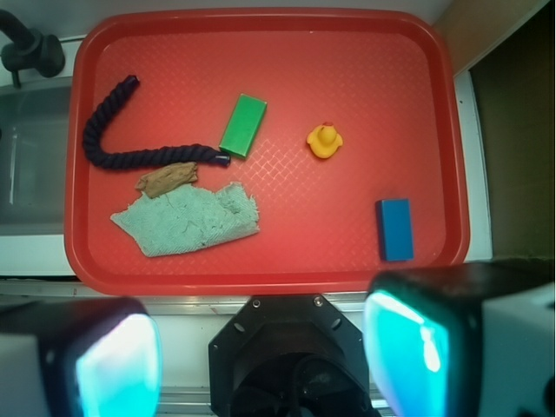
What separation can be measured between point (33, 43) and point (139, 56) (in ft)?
0.391

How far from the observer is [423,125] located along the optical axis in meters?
0.323

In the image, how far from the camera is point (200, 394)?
0.990ft

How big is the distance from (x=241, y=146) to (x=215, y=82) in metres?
0.087

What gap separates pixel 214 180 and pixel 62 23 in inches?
10.56

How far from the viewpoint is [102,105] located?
0.305 metres

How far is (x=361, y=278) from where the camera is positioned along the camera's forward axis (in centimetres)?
29.5

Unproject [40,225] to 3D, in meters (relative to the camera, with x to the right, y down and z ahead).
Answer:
(-0.260, 0.015, 0.316)

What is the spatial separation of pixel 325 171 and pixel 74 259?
28.4 centimetres

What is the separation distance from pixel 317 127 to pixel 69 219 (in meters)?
0.282

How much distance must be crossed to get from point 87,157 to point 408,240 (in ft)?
1.179

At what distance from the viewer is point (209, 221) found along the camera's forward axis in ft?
0.994

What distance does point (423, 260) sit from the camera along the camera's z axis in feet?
1.018

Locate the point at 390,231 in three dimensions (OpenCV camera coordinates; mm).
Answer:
(135, 20, 302)

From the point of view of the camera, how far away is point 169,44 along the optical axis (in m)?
0.326

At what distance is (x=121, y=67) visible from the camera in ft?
1.058

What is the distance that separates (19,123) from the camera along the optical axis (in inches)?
12.77

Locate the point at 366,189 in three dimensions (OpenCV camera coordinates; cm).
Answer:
(11.3, -2.5, 31.7)
